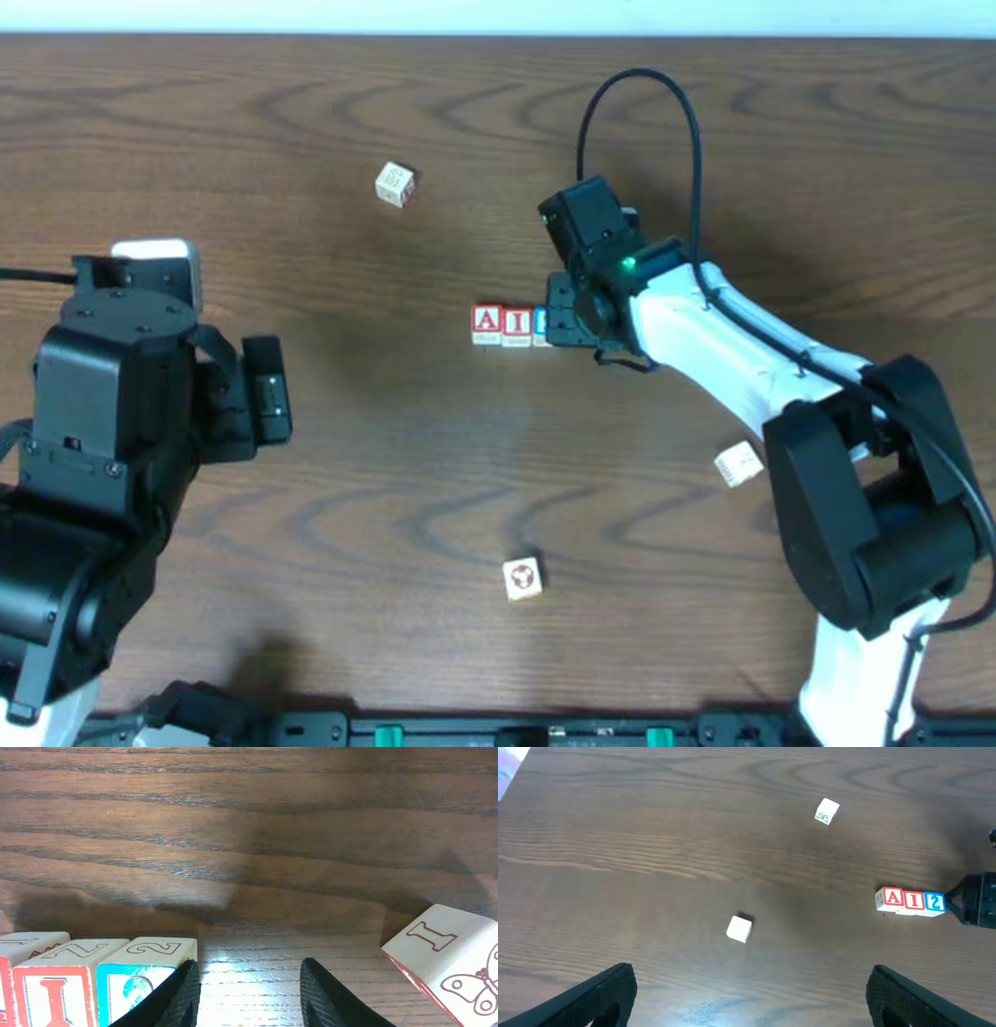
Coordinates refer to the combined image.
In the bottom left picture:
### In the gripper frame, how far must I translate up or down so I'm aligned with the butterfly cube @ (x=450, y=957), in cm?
1.6cm up

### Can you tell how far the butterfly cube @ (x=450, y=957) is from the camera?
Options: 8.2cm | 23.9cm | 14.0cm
8.2cm

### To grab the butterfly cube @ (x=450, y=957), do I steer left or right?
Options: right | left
right

